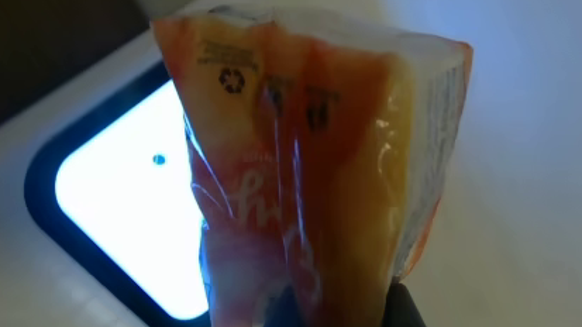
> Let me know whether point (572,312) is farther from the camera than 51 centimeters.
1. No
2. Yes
1. No
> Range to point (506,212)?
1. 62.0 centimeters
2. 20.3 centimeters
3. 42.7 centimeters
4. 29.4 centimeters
2. 20.3 centimeters
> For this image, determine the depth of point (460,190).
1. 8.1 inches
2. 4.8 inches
1. 8.1 inches
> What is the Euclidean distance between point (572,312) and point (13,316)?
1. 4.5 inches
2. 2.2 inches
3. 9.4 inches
3. 9.4 inches
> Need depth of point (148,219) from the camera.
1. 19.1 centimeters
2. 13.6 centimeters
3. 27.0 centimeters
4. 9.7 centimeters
2. 13.6 centimeters
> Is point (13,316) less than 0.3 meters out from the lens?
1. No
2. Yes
2. Yes
